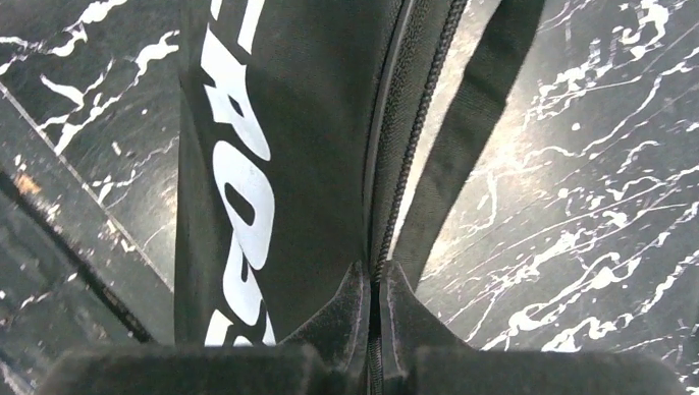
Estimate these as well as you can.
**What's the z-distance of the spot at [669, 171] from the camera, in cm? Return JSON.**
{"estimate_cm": 32.7}

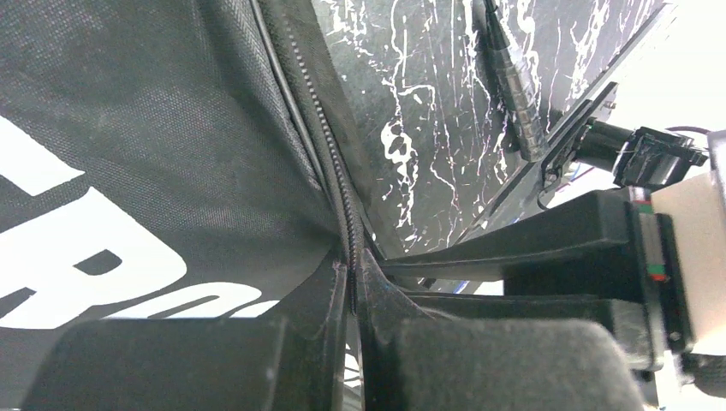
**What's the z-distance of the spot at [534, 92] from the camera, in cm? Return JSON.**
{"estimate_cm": 38.7}

